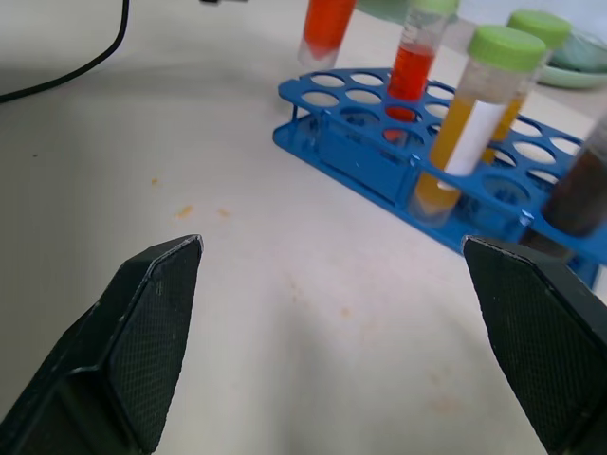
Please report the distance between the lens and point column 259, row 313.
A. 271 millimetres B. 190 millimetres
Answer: B
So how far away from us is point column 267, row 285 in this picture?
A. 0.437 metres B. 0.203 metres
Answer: B
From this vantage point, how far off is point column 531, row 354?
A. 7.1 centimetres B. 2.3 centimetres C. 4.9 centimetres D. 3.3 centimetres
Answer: A
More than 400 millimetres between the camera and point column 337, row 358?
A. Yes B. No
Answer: B
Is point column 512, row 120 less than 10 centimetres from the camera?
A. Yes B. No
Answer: B
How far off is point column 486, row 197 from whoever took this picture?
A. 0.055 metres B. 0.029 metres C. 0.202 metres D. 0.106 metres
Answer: C
